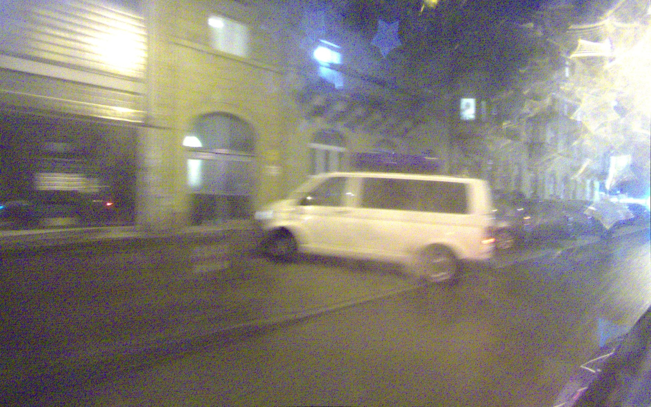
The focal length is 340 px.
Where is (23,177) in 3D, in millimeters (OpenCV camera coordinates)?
(-8223, -599, 9315)

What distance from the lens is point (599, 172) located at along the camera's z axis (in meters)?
35.7

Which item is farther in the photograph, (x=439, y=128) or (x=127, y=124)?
(x=439, y=128)

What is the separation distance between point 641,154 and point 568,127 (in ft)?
212

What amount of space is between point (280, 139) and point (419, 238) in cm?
723

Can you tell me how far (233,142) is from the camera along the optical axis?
44.3ft

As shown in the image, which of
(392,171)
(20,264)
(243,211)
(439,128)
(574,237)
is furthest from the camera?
(439,128)

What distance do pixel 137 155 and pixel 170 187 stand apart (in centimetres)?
120

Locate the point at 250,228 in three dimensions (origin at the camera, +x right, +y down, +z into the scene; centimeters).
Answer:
(-116, 46, 551)

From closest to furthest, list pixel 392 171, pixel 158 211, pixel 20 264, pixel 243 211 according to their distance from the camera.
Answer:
pixel 20 264, pixel 392 171, pixel 158 211, pixel 243 211

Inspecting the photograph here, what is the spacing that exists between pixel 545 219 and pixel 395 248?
8.42 meters

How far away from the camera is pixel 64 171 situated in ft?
27.4

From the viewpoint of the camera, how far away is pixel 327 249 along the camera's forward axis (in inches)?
261

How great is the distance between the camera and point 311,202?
6715mm

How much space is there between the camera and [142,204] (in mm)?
9388

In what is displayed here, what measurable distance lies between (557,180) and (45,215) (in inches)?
1412

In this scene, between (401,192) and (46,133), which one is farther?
(46,133)

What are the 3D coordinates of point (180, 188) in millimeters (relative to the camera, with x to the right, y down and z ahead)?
(-4140, -320, 9887)

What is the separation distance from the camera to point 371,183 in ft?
21.3

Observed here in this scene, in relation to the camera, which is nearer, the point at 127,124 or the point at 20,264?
the point at 20,264

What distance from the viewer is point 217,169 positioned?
10.9m

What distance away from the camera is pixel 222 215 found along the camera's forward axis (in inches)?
436

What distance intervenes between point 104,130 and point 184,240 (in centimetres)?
361
